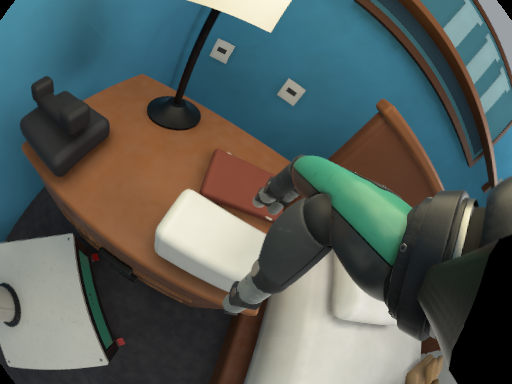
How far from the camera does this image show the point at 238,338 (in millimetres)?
622

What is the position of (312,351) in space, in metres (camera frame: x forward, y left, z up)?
(0.473, -0.204, -0.576)

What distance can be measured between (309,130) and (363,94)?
0.559 m

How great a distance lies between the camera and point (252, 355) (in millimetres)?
595

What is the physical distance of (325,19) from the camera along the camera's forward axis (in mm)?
818

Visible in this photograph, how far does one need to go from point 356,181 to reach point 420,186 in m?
0.944

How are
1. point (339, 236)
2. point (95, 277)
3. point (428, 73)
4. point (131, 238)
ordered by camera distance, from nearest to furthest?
point (339, 236) < point (131, 238) < point (95, 277) < point (428, 73)

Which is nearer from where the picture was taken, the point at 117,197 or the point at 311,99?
the point at 117,197

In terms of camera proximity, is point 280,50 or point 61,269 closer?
point 61,269

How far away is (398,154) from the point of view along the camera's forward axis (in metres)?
0.605

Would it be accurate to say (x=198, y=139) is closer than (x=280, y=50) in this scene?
Yes

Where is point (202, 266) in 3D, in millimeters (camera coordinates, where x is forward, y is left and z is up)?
(239, 75, -104)

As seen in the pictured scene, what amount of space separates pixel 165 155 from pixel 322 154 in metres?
1.466

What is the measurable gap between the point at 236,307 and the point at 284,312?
22.98 inches

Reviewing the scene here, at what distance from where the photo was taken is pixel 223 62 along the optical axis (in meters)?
1.214

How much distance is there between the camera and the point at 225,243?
25.8 cm

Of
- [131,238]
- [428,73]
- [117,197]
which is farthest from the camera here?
[428,73]

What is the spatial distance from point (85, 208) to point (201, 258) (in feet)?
0.852

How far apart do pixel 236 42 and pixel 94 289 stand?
68.39 inches

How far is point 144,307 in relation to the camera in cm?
63.6

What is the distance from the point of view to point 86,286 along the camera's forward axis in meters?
0.407

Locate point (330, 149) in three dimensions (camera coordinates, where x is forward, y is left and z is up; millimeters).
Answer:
(1538, -666, 380)

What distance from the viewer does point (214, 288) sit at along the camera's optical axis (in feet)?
1.020
